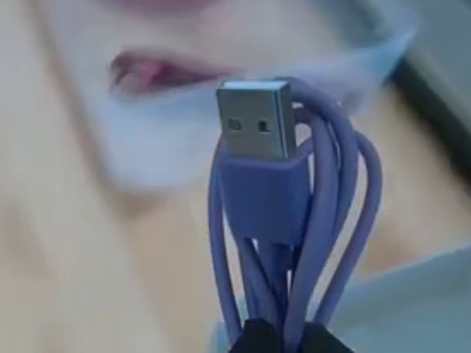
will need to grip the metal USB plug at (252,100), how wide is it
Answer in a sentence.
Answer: A grasp on the metal USB plug at (252,100) requires a jaw opening of about 13 millimetres.
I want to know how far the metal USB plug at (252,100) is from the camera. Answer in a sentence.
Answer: From the lens, the metal USB plug at (252,100) is about 94 millimetres away.
